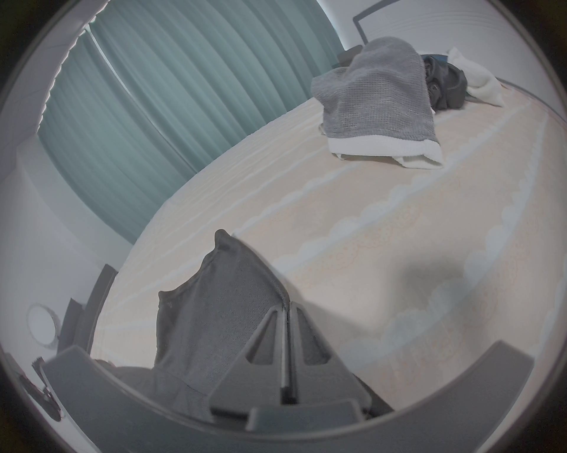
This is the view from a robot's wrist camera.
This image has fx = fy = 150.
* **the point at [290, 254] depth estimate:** 12 centimetres
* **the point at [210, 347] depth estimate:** 9 centimetres
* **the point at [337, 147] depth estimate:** 17 centimetres
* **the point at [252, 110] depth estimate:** 105 centimetres
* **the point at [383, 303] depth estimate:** 7 centimetres
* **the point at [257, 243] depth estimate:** 15 centimetres
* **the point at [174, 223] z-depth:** 40 centimetres
